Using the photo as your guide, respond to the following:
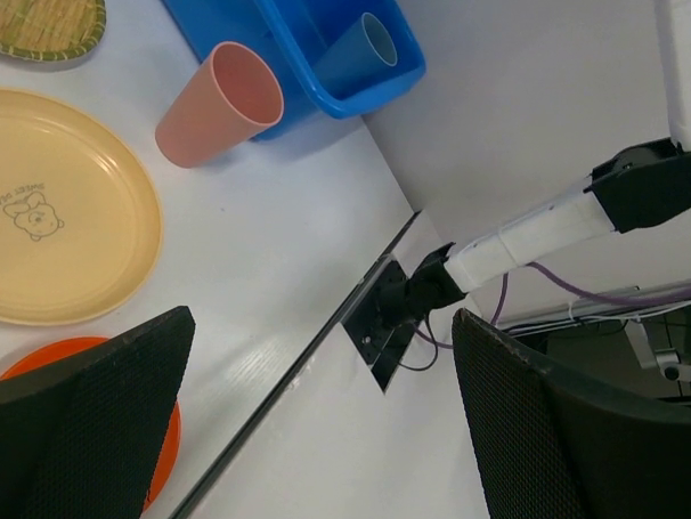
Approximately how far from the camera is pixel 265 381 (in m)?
0.49

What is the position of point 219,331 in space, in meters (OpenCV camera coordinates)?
(-0.132, 0.075, 0.467)

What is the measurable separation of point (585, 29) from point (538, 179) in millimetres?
236

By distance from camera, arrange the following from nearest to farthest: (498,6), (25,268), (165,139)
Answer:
1. (25,268)
2. (165,139)
3. (498,6)

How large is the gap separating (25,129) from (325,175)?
15.90 inches

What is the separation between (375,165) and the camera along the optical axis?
0.83m

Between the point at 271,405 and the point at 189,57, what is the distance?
1.413ft

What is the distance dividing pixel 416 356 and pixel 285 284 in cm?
28.6

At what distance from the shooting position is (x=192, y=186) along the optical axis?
0.50m

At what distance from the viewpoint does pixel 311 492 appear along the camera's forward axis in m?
0.49

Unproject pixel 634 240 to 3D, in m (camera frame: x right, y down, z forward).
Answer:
(0.493, -0.033, 0.767)

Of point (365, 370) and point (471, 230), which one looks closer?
point (365, 370)

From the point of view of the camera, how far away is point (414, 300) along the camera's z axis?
24.43 inches

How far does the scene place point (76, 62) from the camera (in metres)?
0.43

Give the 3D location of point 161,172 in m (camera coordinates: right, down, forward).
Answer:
(-0.195, -0.092, 0.470)

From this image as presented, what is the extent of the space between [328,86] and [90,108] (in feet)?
1.20

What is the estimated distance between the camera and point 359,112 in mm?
532

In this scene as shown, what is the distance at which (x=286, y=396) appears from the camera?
19.69 inches

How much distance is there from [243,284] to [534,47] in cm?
57.1

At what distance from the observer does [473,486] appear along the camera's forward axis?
74.7 cm

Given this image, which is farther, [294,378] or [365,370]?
[365,370]

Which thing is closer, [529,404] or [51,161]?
[529,404]

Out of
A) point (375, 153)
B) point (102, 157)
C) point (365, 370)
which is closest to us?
point (102, 157)
